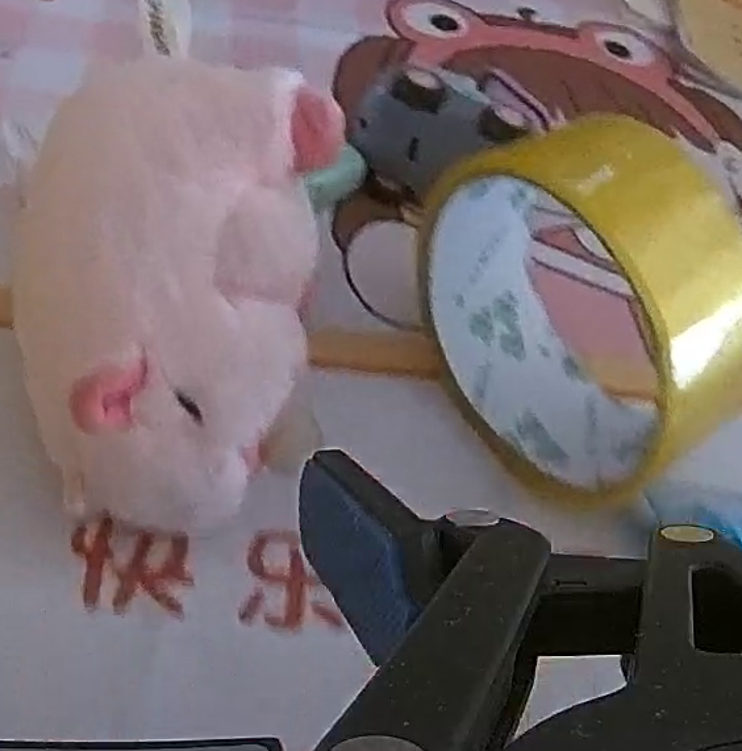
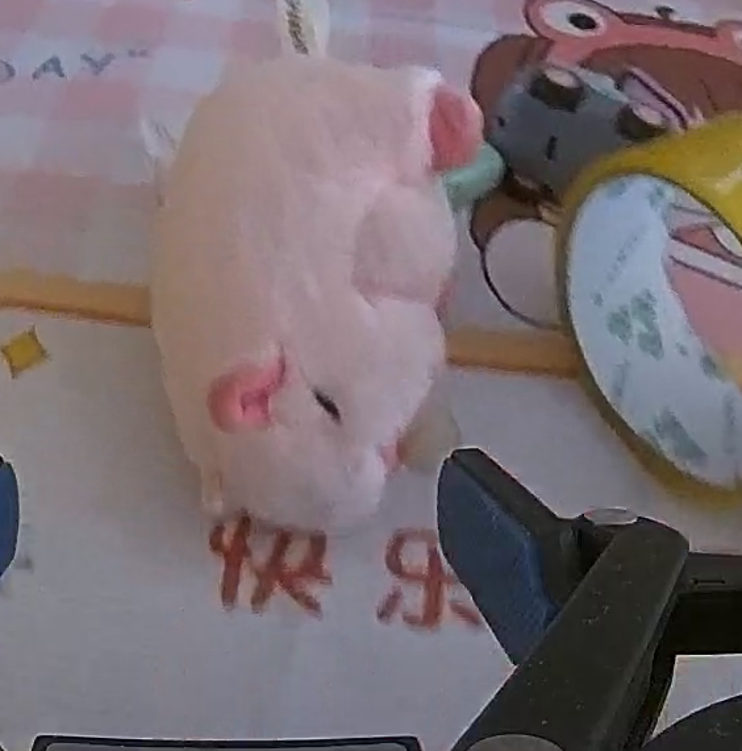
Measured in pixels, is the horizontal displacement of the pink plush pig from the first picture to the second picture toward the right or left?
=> Right
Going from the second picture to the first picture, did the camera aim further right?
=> Yes
